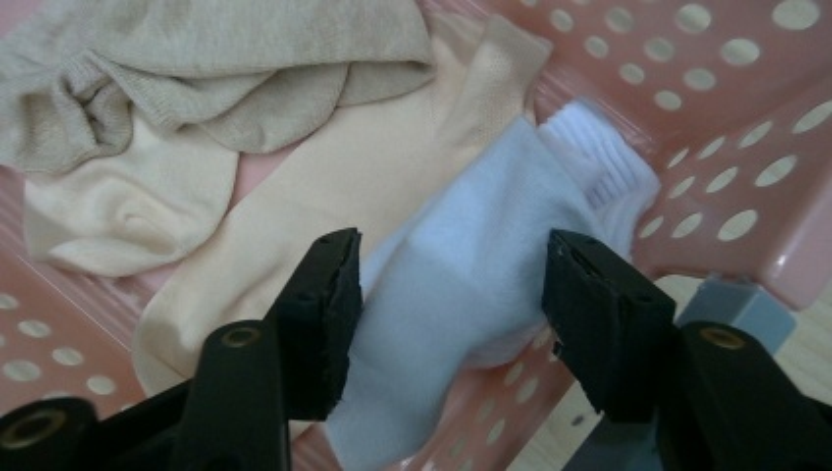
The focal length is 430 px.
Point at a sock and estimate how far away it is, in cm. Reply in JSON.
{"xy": [393, 146], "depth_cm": 16.0}
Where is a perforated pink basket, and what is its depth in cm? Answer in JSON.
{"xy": [705, 73], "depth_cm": 12.2}
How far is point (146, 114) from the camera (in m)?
0.149
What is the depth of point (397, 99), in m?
0.160
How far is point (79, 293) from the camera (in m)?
0.162
